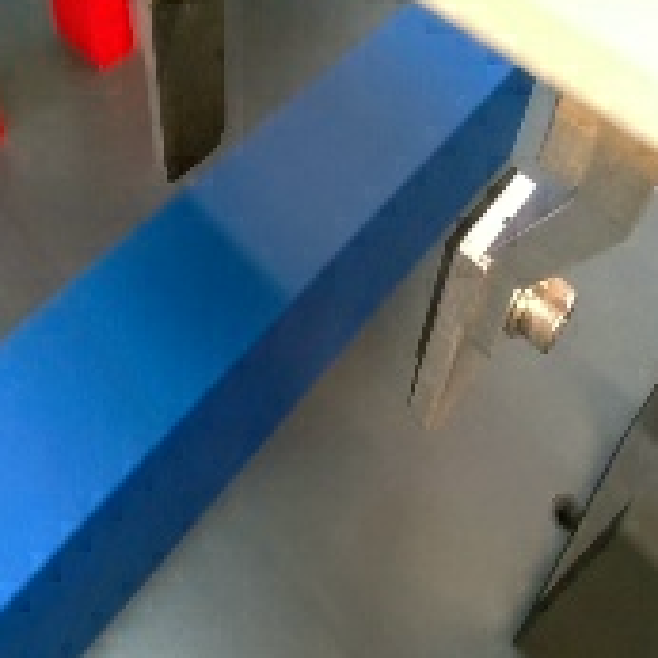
Q1. the depth at the spot at pixel (279, 496)?
A1. 15 centimeters

Q2. The spot at pixel (5, 241) is less than 14 centimeters from camera, true?
A2. no

Q3. What's the depth of the spot at pixel (405, 222) in this frame?
A3. 16 centimeters

Q4. Any idea how far the spot at pixel (5, 241) is from the spot at pixel (279, 496)?
A4. 11 centimeters

Q5. Between the spot at pixel (405, 222) and the spot at pixel (62, 138), how far is it?
A5. 12 centimeters

Q6. Need depth of the spot at pixel (329, 104) from the camera.
A6. 16 centimeters

Q7. what depth is the spot at pixel (249, 142) at
A7. 15 centimeters

